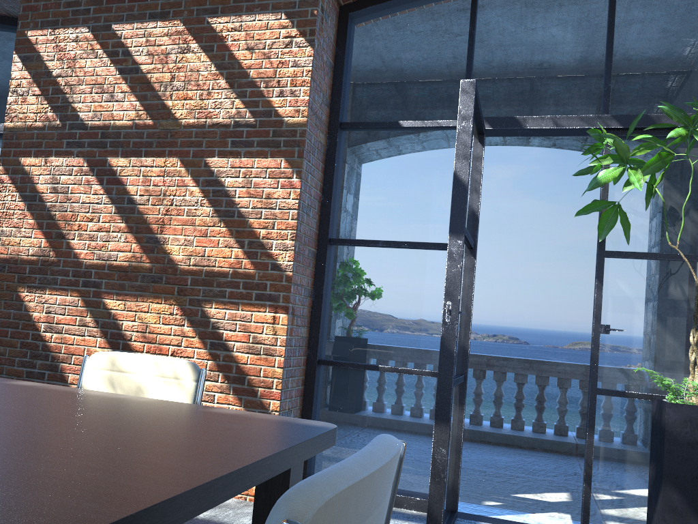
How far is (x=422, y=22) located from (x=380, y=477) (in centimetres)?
396

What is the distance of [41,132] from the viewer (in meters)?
4.42

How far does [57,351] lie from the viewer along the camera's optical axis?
4.19 metres

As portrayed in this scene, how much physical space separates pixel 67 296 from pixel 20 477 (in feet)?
11.7

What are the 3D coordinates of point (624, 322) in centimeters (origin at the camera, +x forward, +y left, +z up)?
(363, -165, -22)

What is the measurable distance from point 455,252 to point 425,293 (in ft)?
2.94

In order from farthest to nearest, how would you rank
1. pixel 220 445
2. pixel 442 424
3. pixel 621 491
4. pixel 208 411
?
pixel 621 491, pixel 442 424, pixel 208 411, pixel 220 445

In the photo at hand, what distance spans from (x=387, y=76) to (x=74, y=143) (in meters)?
2.28

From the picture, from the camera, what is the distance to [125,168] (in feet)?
13.7

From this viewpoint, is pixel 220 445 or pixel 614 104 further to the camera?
pixel 614 104

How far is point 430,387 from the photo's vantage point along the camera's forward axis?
392 cm

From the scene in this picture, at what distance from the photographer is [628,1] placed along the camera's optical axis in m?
3.80

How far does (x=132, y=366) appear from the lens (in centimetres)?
236

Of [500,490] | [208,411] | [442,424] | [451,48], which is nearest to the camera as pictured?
[208,411]

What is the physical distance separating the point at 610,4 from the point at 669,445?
2687 millimetres

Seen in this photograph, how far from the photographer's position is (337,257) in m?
4.18

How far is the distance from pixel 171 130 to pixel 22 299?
1.62m

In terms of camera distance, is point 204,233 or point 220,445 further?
point 204,233

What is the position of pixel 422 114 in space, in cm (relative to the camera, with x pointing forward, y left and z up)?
(410, -50, 117)

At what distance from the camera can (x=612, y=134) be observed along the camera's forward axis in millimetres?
3497

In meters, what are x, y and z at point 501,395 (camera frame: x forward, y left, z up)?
(7.03, -1.77, -1.27)

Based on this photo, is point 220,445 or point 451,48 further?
point 451,48

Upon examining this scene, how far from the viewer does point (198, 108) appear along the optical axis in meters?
4.05
